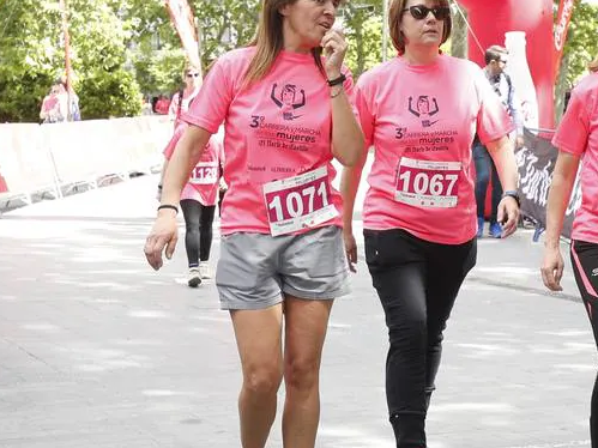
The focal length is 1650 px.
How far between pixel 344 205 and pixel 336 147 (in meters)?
0.42

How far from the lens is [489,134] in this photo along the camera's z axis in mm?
6462

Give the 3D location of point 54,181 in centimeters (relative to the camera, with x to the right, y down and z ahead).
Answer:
(-368, -65, 2523)

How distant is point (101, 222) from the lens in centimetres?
1963

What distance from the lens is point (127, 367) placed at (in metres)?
9.13

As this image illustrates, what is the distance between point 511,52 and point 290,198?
1367cm

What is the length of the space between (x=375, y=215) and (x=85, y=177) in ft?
72.3

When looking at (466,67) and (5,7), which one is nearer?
(466,67)

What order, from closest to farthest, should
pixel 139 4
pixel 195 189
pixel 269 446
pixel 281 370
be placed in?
1. pixel 281 370
2. pixel 269 446
3. pixel 195 189
4. pixel 139 4

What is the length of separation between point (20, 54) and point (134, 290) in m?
25.3

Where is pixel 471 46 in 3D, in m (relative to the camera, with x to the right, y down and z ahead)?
(2.17, -2.24, 20.63)

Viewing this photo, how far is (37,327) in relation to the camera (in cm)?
1069

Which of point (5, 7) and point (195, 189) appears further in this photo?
point (5, 7)

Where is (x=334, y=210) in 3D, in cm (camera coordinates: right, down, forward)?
(12, -5, 563)

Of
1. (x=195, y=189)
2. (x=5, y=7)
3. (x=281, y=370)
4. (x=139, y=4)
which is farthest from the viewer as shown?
(x=139, y=4)

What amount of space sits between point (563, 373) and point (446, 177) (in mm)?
3010

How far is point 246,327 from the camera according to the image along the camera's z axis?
5.51 m

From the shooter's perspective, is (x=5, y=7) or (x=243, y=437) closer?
(x=243, y=437)

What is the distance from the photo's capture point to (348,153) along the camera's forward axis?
5.59 metres

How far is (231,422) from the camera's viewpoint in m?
7.58

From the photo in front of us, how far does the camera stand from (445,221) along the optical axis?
6.15 meters

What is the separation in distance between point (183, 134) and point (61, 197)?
64.4 ft

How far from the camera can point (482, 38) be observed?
63.4 feet
